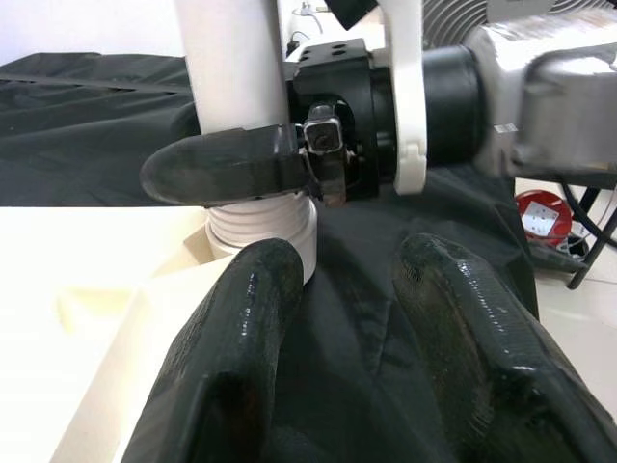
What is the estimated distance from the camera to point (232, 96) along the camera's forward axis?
0.127 metres

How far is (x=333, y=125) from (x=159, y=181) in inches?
2.29

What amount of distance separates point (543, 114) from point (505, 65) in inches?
0.78

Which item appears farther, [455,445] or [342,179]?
[342,179]

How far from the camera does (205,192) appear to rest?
0.122 meters

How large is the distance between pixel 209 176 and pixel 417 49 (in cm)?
7.6

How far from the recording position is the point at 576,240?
0.920 metres

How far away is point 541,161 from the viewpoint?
0.132 meters

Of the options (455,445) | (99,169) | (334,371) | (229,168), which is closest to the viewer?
(455,445)

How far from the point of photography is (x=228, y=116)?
0.130 meters

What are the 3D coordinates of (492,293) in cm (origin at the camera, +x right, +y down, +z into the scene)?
(3.0, 1.0, 6.6)

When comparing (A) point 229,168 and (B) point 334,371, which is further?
(B) point 334,371

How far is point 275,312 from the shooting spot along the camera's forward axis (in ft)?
0.242

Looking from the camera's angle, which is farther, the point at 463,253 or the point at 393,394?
the point at 393,394

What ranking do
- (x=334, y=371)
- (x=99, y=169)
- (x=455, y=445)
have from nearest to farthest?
(x=455, y=445) → (x=334, y=371) → (x=99, y=169)

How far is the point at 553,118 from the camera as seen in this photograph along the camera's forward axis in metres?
0.123

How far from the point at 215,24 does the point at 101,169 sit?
0.189m

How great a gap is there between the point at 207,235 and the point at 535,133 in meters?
0.132

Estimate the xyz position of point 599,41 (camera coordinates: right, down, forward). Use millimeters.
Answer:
(86, -57, 117)

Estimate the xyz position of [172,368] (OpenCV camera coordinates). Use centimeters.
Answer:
(-2.2, 2.1, 6.1)

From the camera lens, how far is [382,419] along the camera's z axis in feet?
0.489

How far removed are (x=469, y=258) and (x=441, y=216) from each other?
0.170 m

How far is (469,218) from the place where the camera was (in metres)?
0.237
